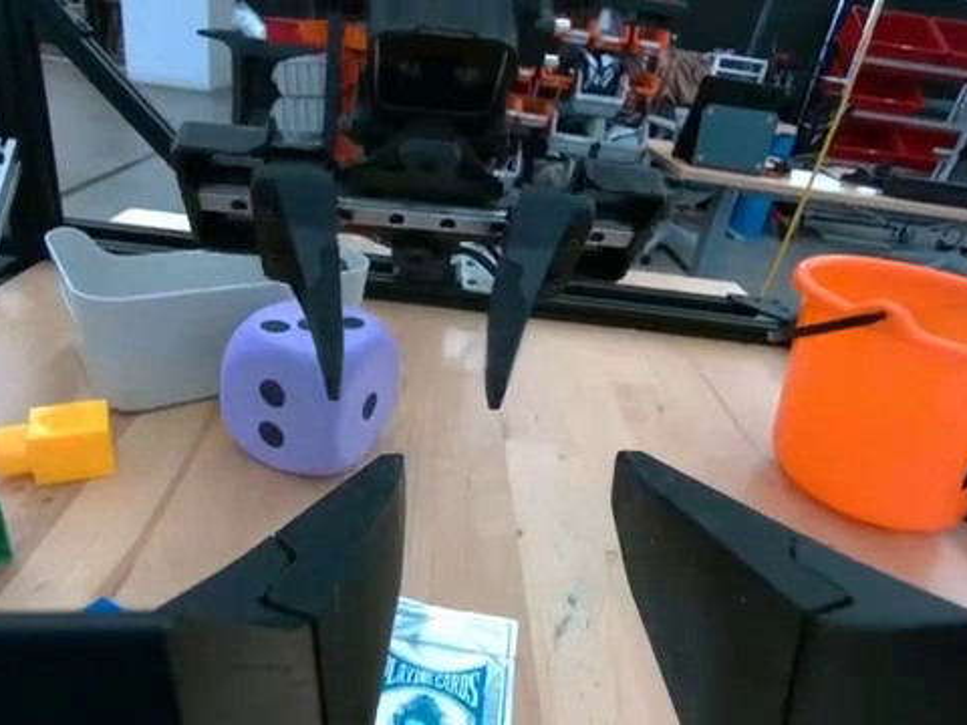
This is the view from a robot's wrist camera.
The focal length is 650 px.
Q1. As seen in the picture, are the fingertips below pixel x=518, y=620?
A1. No

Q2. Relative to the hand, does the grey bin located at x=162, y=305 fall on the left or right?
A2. Left

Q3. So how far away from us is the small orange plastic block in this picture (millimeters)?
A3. 336 mm

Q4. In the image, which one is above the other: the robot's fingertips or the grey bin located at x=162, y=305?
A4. The grey bin located at x=162, y=305

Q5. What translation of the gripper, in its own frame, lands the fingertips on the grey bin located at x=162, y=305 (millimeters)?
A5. 175 mm to the left, 44 mm down, 270 mm forward

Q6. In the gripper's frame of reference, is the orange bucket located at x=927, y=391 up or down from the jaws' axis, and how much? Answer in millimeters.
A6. 74 mm down

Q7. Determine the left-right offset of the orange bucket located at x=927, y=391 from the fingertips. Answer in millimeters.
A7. 241 mm to the right

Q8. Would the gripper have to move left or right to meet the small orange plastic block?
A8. Left

